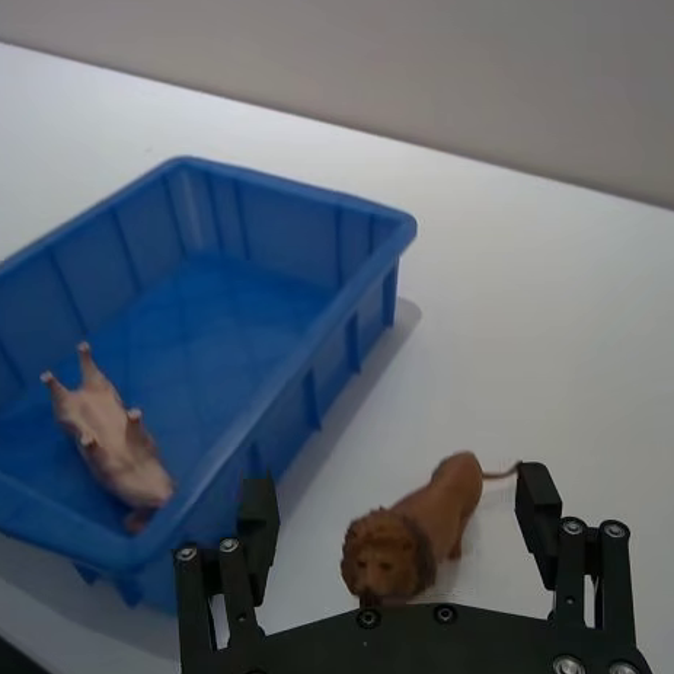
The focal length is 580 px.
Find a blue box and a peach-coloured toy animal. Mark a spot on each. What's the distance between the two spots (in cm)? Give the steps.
Blue box: at (229, 291), depth ≈ 39.1 cm
Peach-coloured toy animal: at (115, 444), depth ≈ 25.7 cm
Gap across the image ≈ 8.2 cm
Depth gap = 39.1 − 25.7 = 13.4 cm
Total distance = √(gap across the image² + depth gap²) = √(8.2² + 13.4²) = 15.7 cm
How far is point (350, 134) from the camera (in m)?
0.588
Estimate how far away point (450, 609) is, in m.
0.115
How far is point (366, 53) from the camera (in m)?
0.547
